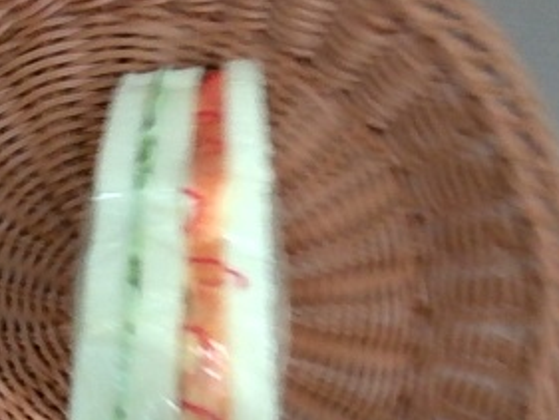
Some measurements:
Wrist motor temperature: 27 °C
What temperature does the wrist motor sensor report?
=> The wrist motor sensor reports 27 °C.
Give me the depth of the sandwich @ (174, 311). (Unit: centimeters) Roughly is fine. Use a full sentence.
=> Looking through the camera, the sandwich @ (174, 311) is about 19cm away.
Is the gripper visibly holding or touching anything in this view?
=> No gripper fingers are in view, so nothing can be seen being held or touched.
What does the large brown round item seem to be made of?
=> It seems to be made of woven wicker or a similar material.
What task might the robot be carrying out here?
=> It may be picking up or placing a wrapped food item, though the photo alone doesn't make it certain.
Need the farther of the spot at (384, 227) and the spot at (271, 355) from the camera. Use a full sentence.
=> Ranking the spot at (384, 227) and the spot at (271, 355) by depth, the farther comes out as the spot at (384, 227).
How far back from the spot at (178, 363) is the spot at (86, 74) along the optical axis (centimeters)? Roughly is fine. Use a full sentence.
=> Relative to the camera, the spot at (86, 74) is deeper than the spot at (178, 363) by 9cm.
